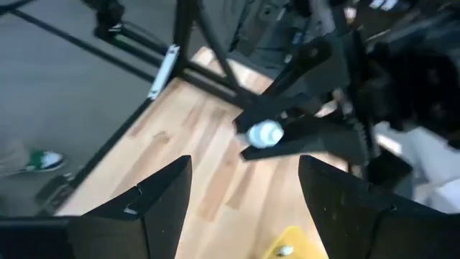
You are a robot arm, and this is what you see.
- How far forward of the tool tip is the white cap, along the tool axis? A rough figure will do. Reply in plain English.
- Around 4 centimetres to go.
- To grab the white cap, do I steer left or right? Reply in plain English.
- Right, judging by the image.
